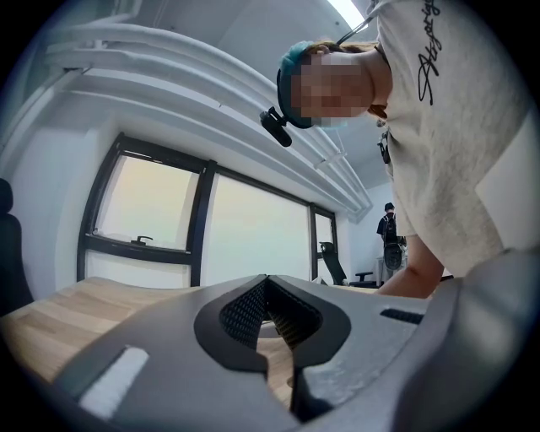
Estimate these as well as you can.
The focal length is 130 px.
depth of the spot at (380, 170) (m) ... 2.6
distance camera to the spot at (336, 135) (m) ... 2.3
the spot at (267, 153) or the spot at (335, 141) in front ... spot at (267, 153)
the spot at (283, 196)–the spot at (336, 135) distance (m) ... 1.9
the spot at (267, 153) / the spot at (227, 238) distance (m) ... 1.0
